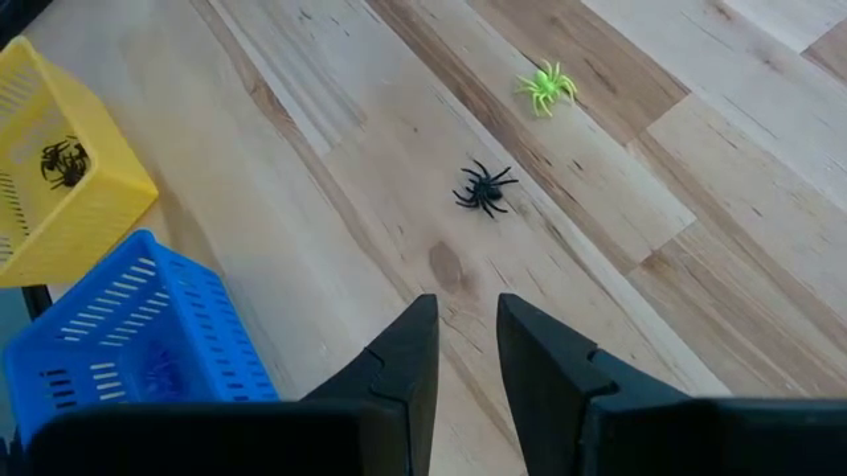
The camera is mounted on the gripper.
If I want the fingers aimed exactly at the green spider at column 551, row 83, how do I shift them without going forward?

right 5.5 cm, then up 5.2 cm

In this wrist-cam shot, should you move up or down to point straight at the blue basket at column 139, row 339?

down

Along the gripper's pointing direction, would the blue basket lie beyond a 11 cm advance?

yes

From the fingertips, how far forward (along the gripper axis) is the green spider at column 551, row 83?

15.5 cm

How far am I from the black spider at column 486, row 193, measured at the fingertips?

13.3 cm

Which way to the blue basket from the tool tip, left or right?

left

